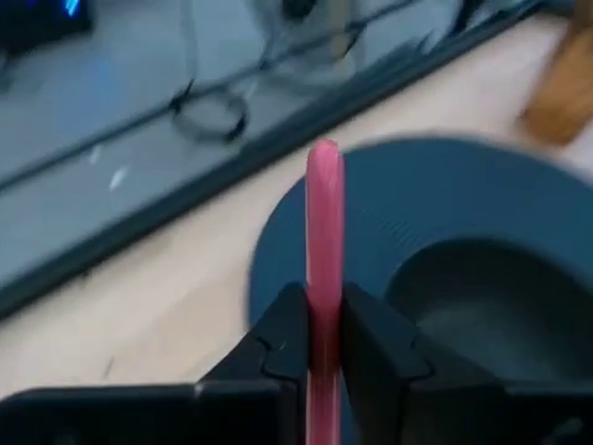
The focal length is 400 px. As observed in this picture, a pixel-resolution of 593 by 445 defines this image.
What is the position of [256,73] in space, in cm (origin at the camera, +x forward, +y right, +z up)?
(192.6, -19.5, 71.7)

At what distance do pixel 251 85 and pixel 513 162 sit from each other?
1.647m

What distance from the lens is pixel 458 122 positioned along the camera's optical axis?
439mm

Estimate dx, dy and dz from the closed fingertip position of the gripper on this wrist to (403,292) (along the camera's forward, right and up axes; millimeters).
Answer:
(158, 65, -26)

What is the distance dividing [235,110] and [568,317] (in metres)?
1.673

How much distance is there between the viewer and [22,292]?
0.286m

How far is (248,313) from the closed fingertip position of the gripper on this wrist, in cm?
19.6

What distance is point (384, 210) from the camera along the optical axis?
0.357 meters

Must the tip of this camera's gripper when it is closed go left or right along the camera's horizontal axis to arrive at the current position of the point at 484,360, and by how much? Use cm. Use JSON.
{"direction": "right", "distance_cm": 11.7}

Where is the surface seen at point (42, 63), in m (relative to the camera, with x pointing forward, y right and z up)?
(1.928, -1.260, 0.788)

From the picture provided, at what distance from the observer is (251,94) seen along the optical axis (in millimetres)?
1837

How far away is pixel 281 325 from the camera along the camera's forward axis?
0.078 metres

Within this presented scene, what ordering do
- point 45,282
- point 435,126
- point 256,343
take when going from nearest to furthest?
1. point 256,343
2. point 45,282
3. point 435,126

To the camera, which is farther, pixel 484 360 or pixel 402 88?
pixel 402 88

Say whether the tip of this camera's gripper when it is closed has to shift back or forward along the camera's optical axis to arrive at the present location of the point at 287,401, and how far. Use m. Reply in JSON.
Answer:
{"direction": "back", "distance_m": 0.071}

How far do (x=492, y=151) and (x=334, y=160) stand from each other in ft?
1.221

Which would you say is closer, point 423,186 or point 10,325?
point 10,325

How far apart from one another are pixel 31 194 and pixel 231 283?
1498 millimetres

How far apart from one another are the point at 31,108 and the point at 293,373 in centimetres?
212.4

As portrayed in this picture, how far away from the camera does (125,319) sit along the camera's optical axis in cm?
28.9

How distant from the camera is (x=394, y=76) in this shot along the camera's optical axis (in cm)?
45.9

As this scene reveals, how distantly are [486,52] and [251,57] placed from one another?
1.686 m

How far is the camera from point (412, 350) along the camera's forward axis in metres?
0.068

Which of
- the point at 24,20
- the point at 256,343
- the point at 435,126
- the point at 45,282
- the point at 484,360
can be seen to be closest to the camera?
the point at 256,343

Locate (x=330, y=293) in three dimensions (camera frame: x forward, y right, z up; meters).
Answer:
(0.092, 0.008, -0.016)

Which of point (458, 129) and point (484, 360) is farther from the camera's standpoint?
point (458, 129)

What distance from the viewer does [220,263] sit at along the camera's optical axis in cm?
32.1
